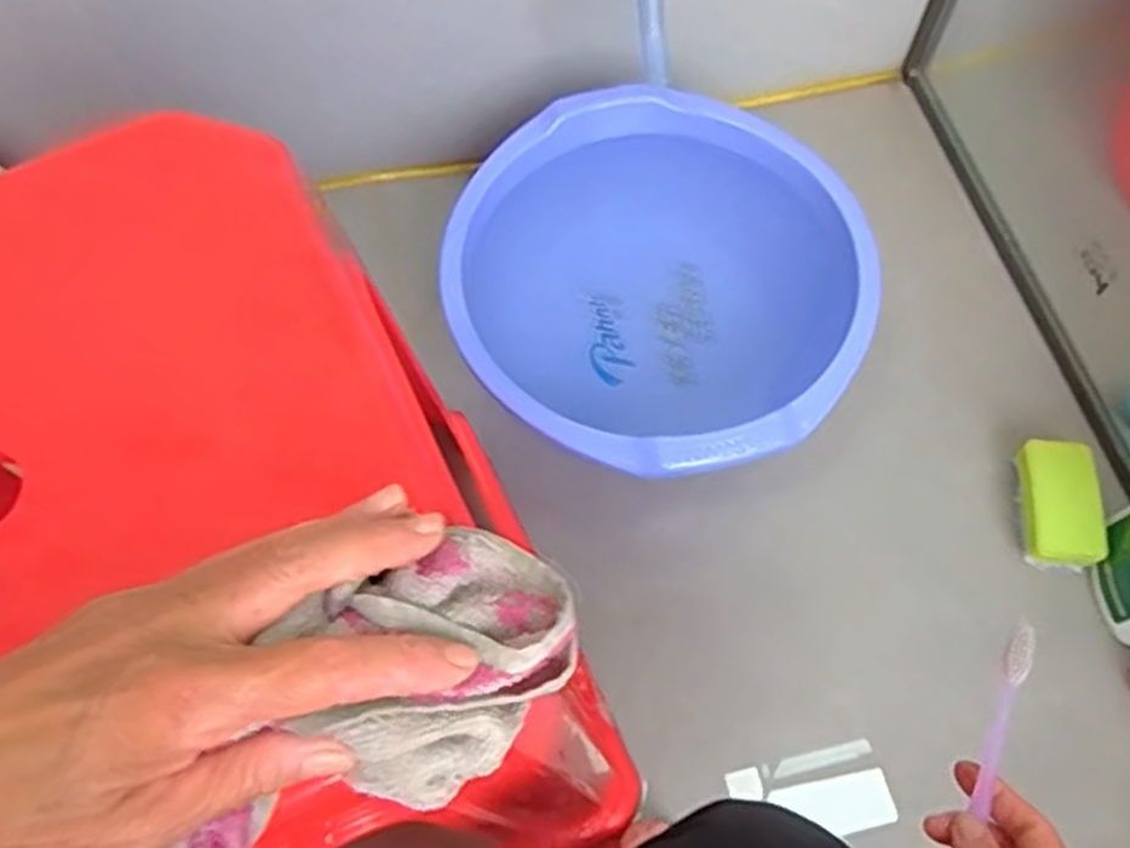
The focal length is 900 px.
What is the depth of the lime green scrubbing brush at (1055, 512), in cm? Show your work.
Edge pixels: (1055, 440), (1067, 567)
Physical size across the view: about 11.0 cm
Size in the image = sqrt((1067 - 1055)^2 + (567 - 440)^2) = 128 px
Depth = focal length * physical size / size in the image = 900 * 11.0 / 128 = 77.3 cm
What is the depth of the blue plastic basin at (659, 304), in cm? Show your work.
Edge pixels: (437, 276), (882, 276)
Physical size across the view: about 38.6 cm
Size in the image = 882 - 437 = 445 px
Depth = focal length * physical size / size in the image = 900 * 38.6 / 445 = 78.1 cm
